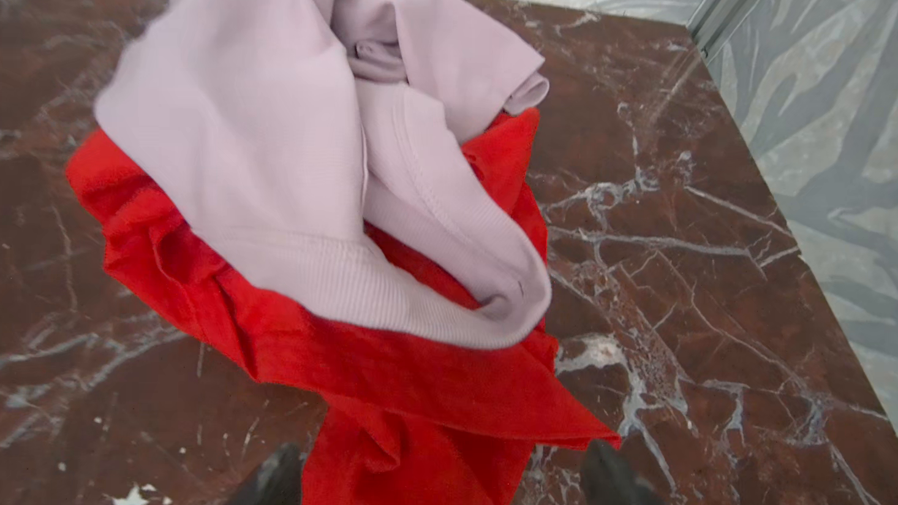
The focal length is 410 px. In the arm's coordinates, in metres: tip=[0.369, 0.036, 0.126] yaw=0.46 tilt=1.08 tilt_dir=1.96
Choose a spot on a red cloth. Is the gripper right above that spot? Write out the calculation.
Red cloth: at (438, 417)
Going straight down, the gripper lands at: (403, 489)
Gap right in the image ≈ 0.013 m
Gap up in the image ≈ 0.024 m
Image right, in the arm's axes = (cos(yaw), sin(yaw)) = (cos(0.46), sin(0.46)) = (0.896, 0.444)
Image up, in the arm's axes = (-sin(yaw), cos(yaw)) = (-0.444, 0.896)
Move = gap right × image right + gap up × image up = 0.013 × (0.896, 0.444) + 0.024 × (-0.444, 0.896) = (0.001, 0.027) m
Target = tip + move = (0.369, 0.036) + (0.001, 0.027) = (0.370, 0.063) m
Distance to move = √(0.001² + 0.027²) = 0.027 m
Lined up (within 0.02 m)? 0.027 ≥ 0.02, so no
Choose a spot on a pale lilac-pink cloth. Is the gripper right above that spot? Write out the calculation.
Pale lilac-pink cloth: at (295, 101)
Going straight down, the gripper lands at: (403, 489)
Gap right in the image ≈ -0.057 m
Gap up in the image ≈ 0.134 m
Image right, in the arm's axes = (cos(yaw), sin(yaw)) = (cos(0.46), sin(0.46)) = (0.896, 0.444)
Image up, in the arm's axes = (-sin(yaw), cos(yaw)) = (-0.444, 0.896)
Move = gap right × image right + gap up × image up = -0.057 × (0.896, 0.444) + 0.134 × (-0.444, 0.896) = (-0.111, 0.095) m
Target = tip + move = (0.369, 0.036) + (-0.111, 0.095) = (0.258, 0.131) m
Distance to move = √((-0.111)² + 0.095²) = 0.146 m
Lined up (within 0.02 m)? 0.146 ≥ 0.02, so no
